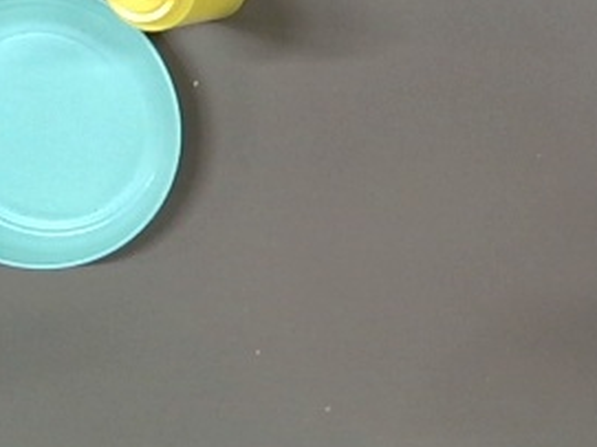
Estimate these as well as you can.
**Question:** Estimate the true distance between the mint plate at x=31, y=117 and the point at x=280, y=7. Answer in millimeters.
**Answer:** 186 mm

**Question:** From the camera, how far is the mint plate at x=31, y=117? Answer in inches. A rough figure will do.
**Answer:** 24 in

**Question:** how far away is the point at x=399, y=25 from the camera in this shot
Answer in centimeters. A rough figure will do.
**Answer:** 56 cm

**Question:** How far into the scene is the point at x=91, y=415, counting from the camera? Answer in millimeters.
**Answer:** 673 mm

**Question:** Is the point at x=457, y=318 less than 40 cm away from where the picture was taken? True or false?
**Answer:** False

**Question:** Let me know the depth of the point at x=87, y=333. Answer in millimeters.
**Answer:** 656 mm

